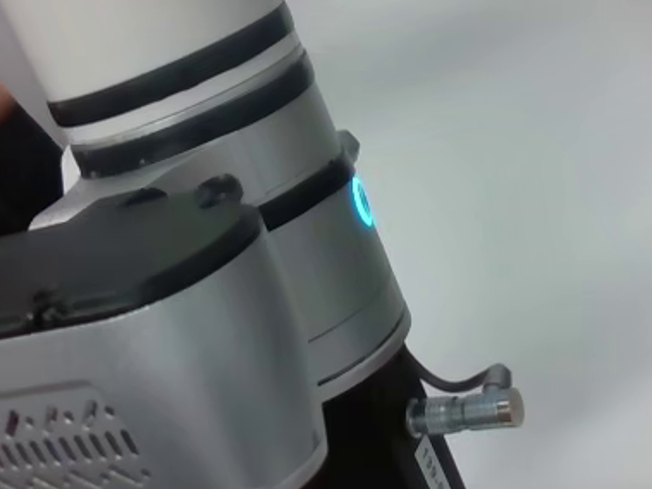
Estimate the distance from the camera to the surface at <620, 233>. 431 millimetres
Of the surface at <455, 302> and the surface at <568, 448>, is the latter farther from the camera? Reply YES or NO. NO
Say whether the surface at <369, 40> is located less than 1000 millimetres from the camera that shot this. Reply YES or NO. YES
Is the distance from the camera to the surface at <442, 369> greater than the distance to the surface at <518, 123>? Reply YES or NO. NO
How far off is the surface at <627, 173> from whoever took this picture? 451 millimetres
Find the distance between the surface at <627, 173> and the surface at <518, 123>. 73 millimetres
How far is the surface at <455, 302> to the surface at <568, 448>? 95 millimetres
